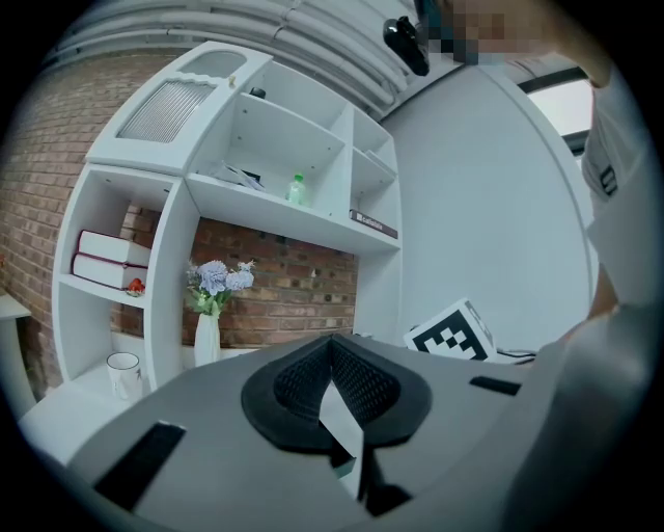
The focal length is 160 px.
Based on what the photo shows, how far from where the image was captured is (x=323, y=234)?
521mm

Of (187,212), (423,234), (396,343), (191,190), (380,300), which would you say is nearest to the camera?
(191,190)

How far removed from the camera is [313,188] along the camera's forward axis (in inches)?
25.61

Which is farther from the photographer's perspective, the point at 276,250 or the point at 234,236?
the point at 276,250

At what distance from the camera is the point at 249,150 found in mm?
515

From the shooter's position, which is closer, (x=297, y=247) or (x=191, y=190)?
(x=191, y=190)

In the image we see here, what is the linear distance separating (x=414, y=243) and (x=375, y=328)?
564 mm

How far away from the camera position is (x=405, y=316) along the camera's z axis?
2.737 ft

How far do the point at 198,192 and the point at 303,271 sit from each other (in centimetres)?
49.2

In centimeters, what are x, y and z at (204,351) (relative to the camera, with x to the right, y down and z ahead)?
(-33.4, 24.8, 31.6)

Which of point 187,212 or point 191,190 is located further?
point 187,212

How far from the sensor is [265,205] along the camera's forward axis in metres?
0.349

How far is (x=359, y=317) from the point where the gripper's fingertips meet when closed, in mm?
653

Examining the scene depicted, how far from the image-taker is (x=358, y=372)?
7.5cm

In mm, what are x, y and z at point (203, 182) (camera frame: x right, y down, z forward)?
(-259, -159, 251)

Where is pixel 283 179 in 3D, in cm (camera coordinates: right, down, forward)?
(-19.3, -33.7, 60.2)

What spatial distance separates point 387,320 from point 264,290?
0.507 metres

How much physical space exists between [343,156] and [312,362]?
59.1cm

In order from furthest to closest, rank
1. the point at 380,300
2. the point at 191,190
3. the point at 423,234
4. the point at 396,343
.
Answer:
the point at 423,234, the point at 380,300, the point at 396,343, the point at 191,190

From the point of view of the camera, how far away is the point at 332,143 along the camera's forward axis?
1.615 feet

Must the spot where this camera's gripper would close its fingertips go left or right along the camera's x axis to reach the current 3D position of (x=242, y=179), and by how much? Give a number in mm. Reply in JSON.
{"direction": "left", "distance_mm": 199}

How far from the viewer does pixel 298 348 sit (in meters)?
0.085

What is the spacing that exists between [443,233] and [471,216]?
17.0 cm

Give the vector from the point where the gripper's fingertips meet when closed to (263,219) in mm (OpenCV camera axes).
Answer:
(-206, -171, 327)

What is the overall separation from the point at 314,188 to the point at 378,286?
504mm

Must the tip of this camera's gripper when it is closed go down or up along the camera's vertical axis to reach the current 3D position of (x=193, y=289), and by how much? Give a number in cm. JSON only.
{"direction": "down", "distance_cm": 2.6}

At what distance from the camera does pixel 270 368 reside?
62 millimetres
